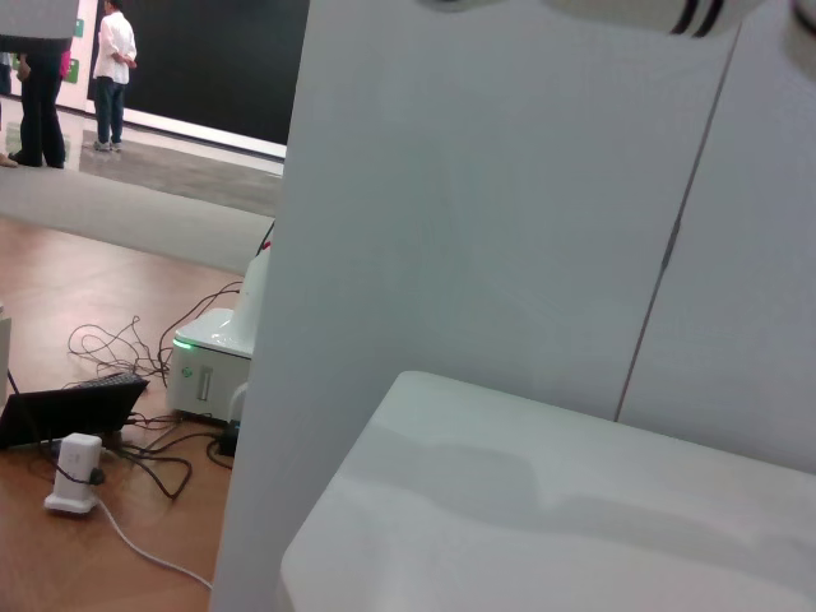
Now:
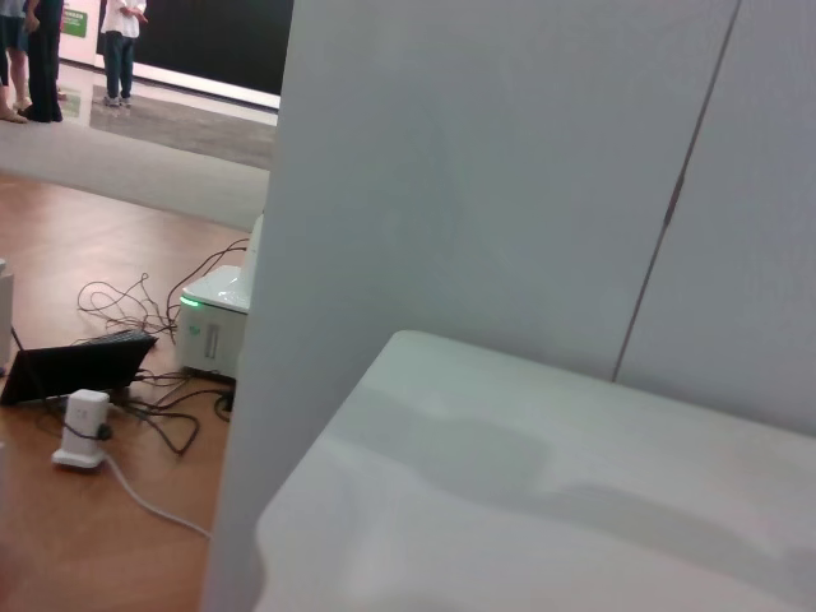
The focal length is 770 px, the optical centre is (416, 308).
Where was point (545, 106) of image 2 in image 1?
[545, 152]
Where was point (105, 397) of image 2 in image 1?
[97, 440]
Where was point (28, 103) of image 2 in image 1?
[19, 148]
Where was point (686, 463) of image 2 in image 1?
[692, 500]
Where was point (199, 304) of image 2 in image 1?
[192, 346]
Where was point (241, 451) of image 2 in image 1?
[244, 493]
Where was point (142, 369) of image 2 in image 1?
[134, 412]
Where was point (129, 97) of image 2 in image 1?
[119, 142]
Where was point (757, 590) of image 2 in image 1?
out of view
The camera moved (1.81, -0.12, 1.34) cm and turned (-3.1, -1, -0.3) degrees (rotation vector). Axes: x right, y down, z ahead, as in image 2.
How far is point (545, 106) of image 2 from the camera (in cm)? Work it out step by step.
In image 1: (545, 152)
Lens distortion: small
Without the rotation = (545, 152) rotated by (3.1, 1, 0.3) degrees = (562, 108)
Disparity in x = 562 - 545 = 17 px
Pixels from centre = 562 - 416 = 146 px
Depth = (focal length × move right - pixels from centre × move ahead) / disparity = (770 × 1.81 - 146 × 1.34) / 17 = (1393.7 - 195.64) / 17 = 1198.06 / 17 = 70.5 cm
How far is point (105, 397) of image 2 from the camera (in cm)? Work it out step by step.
In image 1: (97, 440)
Lens distortion: small
Without the rotation = (97, 440) rotated by (3.1, 1, 0.3) degrees = (114, 395)
Disparity in x = 114 - 105 = 9 px, too small to triangulate
Depth by eye ≈ 157.1 cm
